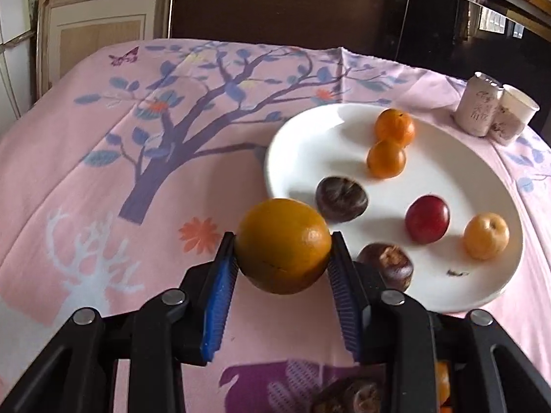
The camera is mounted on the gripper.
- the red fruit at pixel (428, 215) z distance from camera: 212 millimetres
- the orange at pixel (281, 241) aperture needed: 34 millimetres
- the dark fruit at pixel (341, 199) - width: 42 millimetres
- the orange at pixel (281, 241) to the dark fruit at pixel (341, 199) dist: 139 millimetres
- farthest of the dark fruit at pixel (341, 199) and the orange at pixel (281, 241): the dark fruit
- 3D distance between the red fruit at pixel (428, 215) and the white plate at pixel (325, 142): 135 millimetres
